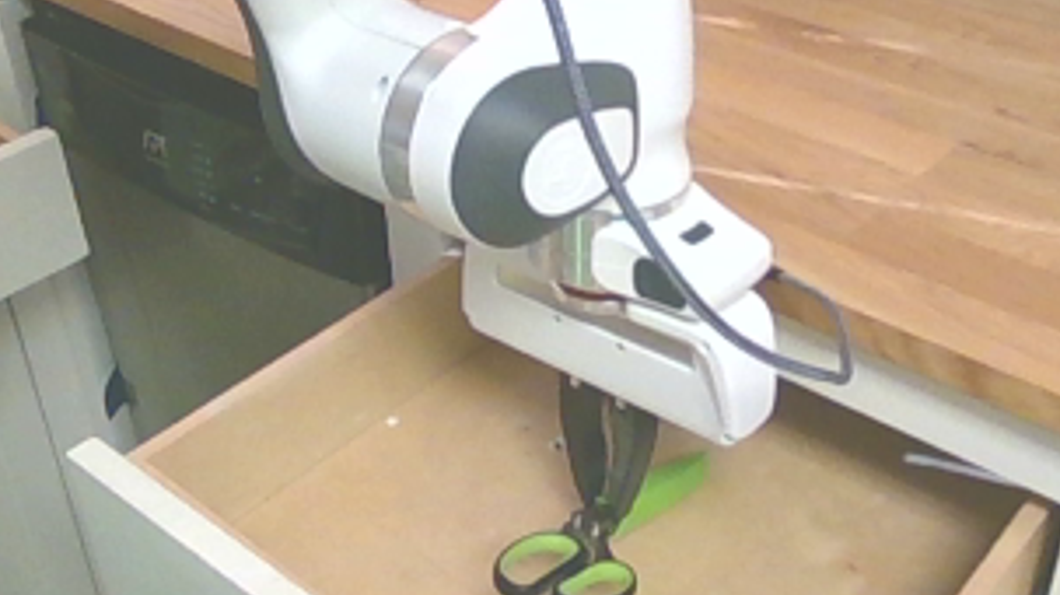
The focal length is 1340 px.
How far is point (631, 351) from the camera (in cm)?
71.6
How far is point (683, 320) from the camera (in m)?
0.669
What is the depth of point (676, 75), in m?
0.652
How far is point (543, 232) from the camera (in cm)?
60.1
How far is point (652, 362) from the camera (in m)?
0.708
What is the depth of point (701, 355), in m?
0.681
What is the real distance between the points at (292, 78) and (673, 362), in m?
0.241
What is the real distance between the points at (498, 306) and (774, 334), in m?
0.171
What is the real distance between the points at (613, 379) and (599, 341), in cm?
2.3
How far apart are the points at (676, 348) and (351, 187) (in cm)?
18.8
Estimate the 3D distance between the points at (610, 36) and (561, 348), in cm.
20.9
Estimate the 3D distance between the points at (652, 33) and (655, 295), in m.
0.130
